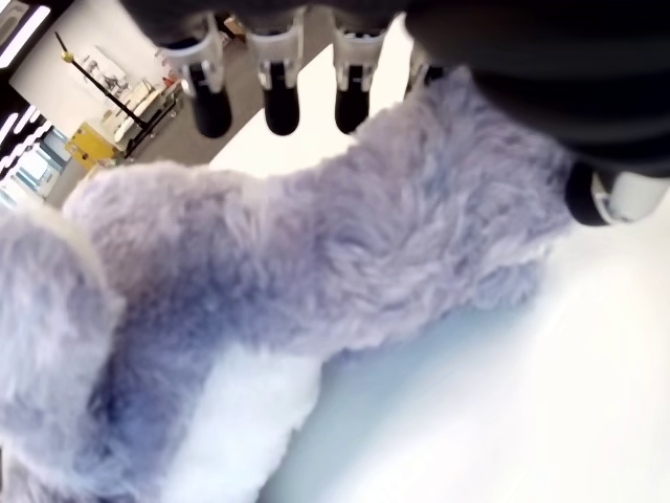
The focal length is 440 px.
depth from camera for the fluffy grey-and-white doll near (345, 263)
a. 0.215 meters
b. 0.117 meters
b.
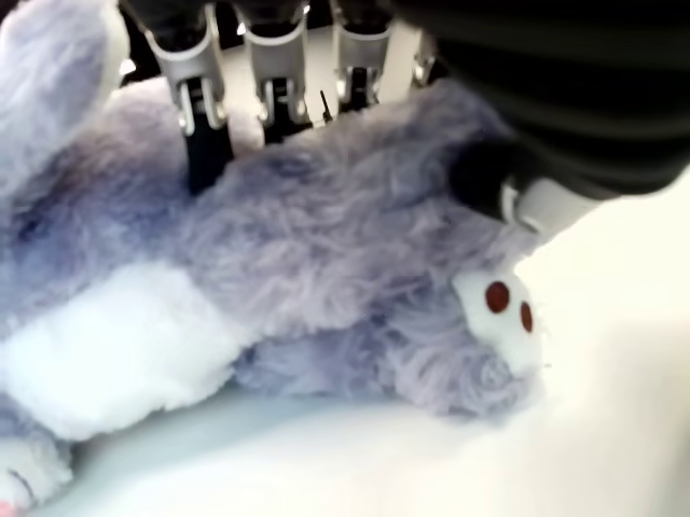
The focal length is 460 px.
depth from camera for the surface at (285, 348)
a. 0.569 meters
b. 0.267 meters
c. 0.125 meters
c.
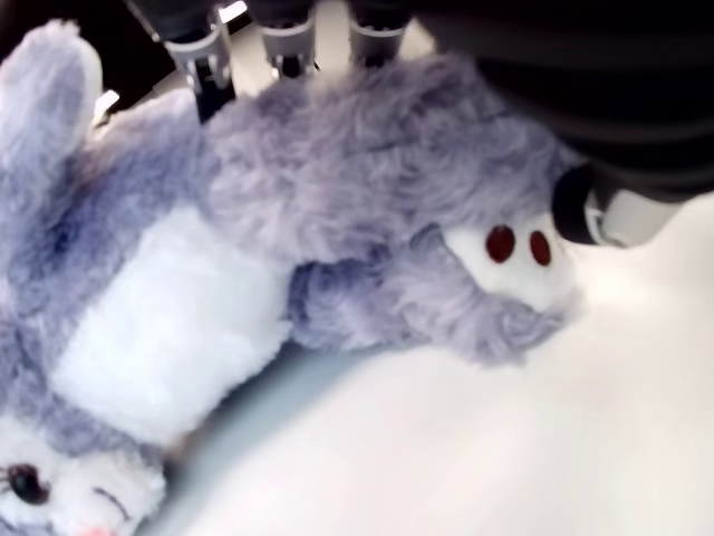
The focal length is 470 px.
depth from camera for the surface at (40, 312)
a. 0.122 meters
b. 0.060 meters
a.
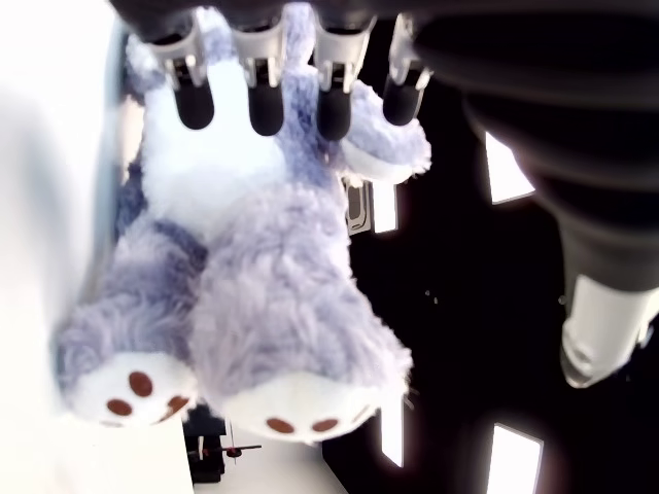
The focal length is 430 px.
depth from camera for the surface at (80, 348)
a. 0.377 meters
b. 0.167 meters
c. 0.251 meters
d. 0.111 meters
d.
